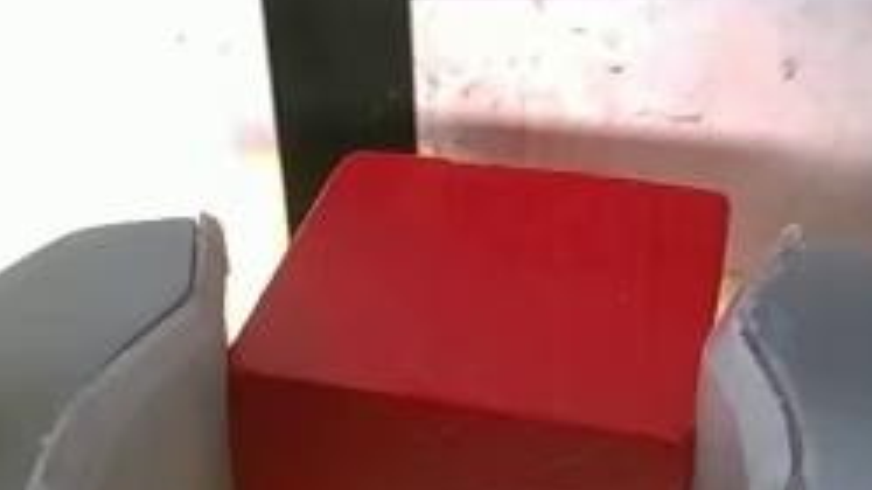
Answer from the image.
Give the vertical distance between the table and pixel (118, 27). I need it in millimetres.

0 mm

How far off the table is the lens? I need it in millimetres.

151 mm

